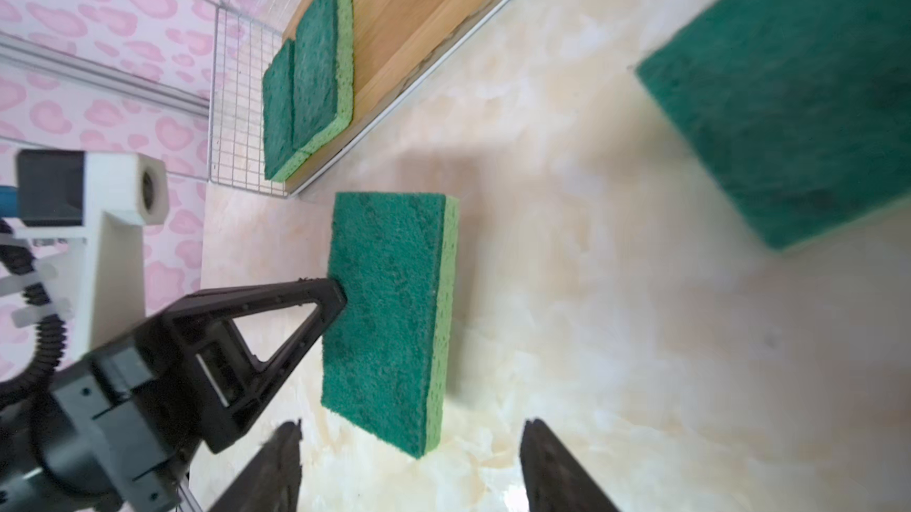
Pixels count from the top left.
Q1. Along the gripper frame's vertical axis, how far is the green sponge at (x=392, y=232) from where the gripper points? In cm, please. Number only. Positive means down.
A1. -1.3

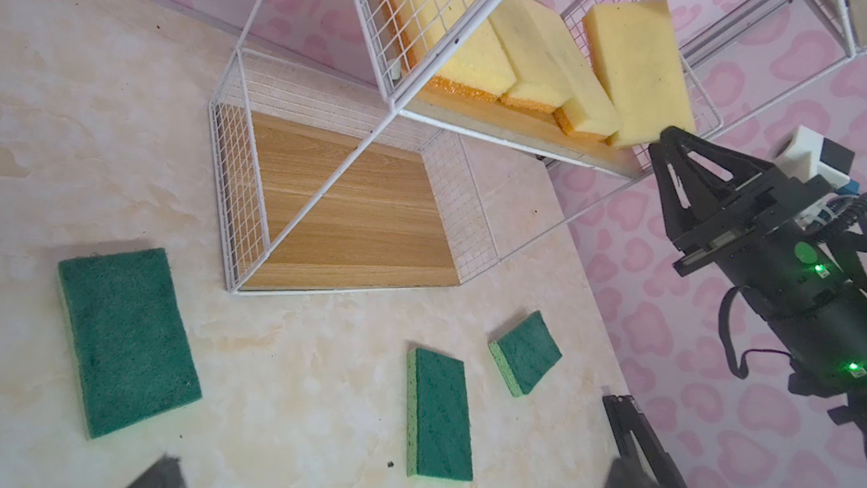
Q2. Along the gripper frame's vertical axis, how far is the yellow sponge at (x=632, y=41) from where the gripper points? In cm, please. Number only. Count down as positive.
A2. -5.9

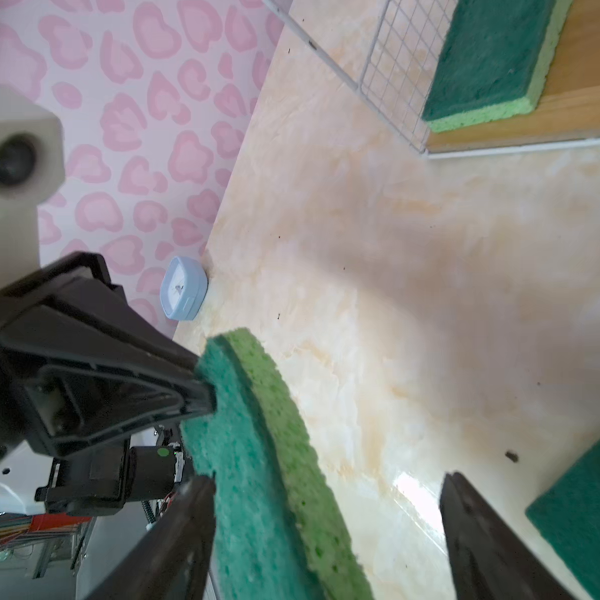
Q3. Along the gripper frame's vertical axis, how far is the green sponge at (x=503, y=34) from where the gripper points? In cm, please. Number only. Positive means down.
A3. -13.1

